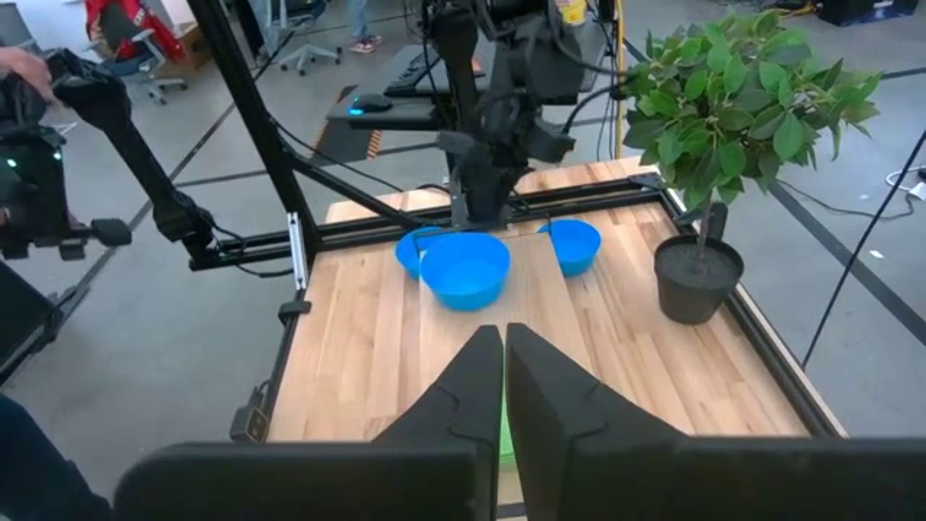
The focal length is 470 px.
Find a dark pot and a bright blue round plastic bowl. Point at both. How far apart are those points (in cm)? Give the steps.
Dark pot: pixel (696, 287), depth ~ 65.1 cm
Bright blue round plastic bowl: pixel (468, 261), depth ~ 64.3 cm
Gap in the image plane ~ 32.0 cm
Depth gap = 65.1 - 64.3 = 0.8 cm
Straight-line distance = sqrt(gap in the image plane**2 + depth gap**2) = sqrt(32.0**2 + 0.8**2) = 32.0 cm
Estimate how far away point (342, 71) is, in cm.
417.7
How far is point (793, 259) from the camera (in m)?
1.88
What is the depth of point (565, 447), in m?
0.06
